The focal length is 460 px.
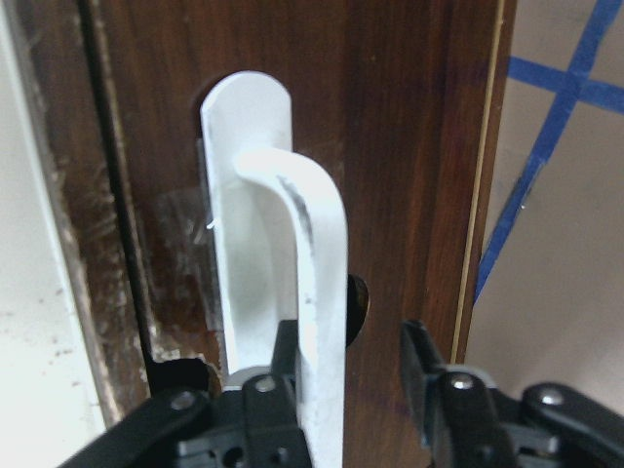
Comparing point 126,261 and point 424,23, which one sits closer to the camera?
point 126,261

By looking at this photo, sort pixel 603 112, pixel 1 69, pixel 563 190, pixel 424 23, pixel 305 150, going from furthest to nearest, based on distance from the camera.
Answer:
1. pixel 563 190
2. pixel 603 112
3. pixel 424 23
4. pixel 305 150
5. pixel 1 69

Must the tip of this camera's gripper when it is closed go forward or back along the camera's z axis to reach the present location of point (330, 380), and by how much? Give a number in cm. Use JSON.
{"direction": "back", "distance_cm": 2.4}

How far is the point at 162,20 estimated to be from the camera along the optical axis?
0.359 ft

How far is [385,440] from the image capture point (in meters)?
0.252

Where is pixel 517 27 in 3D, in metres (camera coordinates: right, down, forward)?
(0.093, -0.096, 0.214)

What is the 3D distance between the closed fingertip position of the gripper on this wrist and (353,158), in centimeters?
6.7

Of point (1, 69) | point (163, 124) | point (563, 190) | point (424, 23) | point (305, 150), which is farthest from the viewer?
point (563, 190)

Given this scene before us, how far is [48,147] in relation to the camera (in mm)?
101

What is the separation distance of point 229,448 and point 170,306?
0.204ft

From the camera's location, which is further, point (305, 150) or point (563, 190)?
point (563, 190)

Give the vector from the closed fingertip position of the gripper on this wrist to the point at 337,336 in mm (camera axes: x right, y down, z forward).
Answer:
(-6, -9, -28)

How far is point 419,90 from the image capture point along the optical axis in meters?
0.185

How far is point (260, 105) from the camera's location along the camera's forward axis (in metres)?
0.130

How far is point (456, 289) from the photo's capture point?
254mm

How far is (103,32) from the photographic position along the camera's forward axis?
0.102 metres

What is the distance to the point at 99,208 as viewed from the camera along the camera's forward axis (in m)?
0.111

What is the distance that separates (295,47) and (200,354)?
0.326 ft

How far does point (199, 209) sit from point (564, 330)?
205mm

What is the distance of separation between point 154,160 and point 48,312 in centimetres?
4.8

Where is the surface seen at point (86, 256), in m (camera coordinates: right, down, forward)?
(-0.058, 0.006, 0.112)

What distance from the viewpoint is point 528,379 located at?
26.4 cm

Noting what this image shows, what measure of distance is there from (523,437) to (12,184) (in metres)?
0.125

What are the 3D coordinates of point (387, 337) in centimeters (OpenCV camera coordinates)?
(3.3, 5.1, 22.3)

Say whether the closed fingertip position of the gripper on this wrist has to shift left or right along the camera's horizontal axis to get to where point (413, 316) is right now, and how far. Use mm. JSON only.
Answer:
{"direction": "right", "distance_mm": 37}

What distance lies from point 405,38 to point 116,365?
147mm

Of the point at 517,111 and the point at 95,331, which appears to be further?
the point at 517,111
